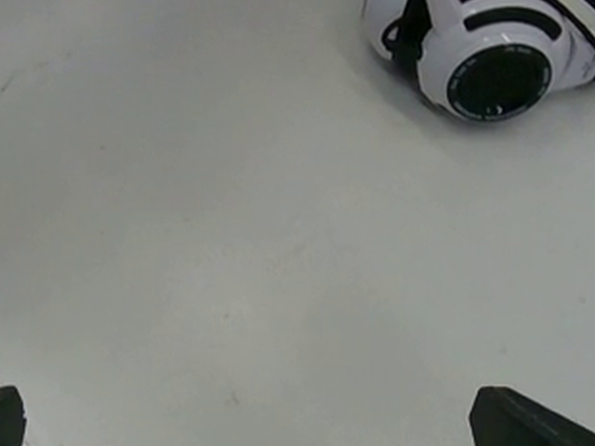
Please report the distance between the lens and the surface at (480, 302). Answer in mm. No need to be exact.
484 mm
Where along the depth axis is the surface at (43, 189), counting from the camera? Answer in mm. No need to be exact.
518 mm
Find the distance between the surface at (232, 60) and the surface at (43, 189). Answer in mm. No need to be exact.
169 mm
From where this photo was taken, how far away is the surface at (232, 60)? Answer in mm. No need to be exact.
574 mm
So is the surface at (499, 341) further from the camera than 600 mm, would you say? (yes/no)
No
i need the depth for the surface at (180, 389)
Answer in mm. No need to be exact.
452 mm
